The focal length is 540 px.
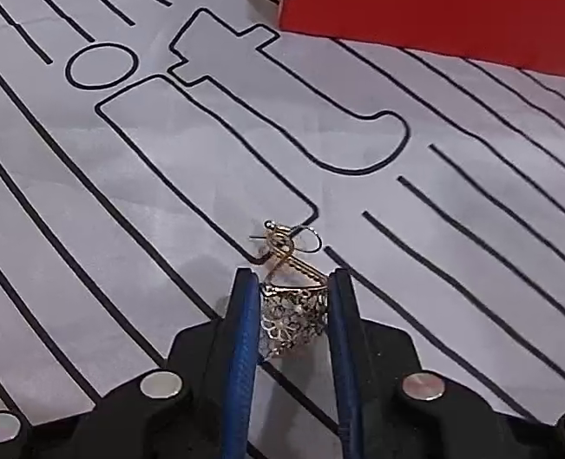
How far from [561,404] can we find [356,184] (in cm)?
9.4

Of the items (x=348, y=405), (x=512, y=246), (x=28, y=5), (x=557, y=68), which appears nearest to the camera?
(x=348, y=405)

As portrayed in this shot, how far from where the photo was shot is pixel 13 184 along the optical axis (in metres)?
0.146

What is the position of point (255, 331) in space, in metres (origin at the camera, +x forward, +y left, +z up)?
(0.113, 0.006, -0.022)

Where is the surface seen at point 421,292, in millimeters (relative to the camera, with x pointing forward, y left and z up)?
(150, -40, -19)

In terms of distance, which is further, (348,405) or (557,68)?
(557,68)

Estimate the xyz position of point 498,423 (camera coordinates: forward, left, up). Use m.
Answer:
(0.073, -0.032, -0.031)

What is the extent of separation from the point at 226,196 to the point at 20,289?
0.066m

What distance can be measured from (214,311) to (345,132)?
7.7cm

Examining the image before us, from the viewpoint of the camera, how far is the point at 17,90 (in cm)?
16.4

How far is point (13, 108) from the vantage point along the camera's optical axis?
0.160 m

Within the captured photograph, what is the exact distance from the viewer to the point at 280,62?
0.190 m

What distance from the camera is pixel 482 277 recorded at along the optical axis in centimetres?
15.5

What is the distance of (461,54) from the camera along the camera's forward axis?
20.5 cm

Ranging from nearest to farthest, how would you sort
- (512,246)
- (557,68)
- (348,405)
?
(348,405) < (512,246) < (557,68)

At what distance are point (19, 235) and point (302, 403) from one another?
0.293ft

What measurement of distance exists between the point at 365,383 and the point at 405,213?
0.087 meters

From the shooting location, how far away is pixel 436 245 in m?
0.159

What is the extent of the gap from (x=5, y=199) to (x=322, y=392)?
0.342 ft

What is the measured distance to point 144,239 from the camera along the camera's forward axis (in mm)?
146

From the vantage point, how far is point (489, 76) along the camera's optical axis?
0.202 metres

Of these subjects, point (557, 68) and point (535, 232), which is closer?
point (535, 232)

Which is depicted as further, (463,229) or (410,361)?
(463,229)
